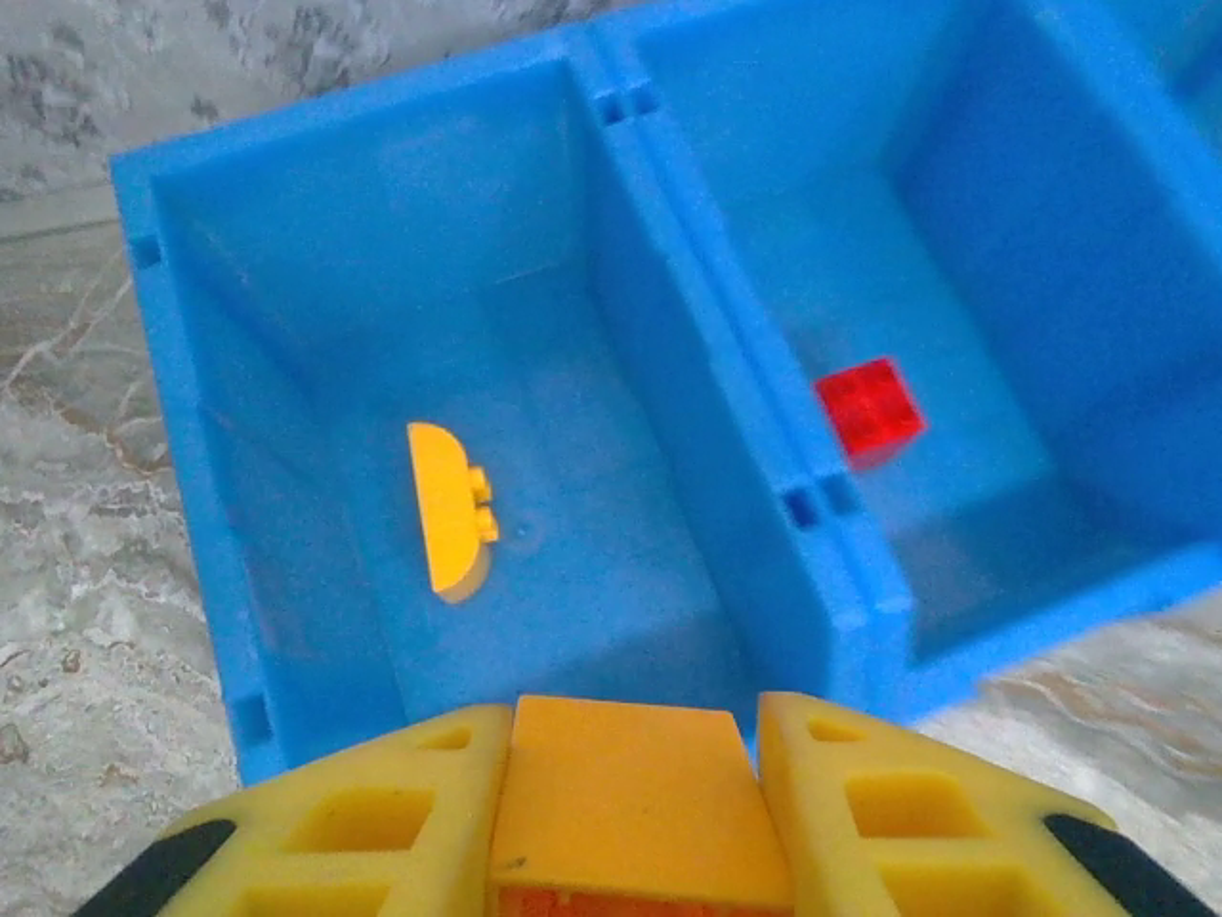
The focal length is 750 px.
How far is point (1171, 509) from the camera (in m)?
0.26
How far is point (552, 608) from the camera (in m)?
0.29
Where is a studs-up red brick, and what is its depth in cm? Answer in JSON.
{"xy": [871, 409], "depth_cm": 27.5}
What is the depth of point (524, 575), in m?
0.29
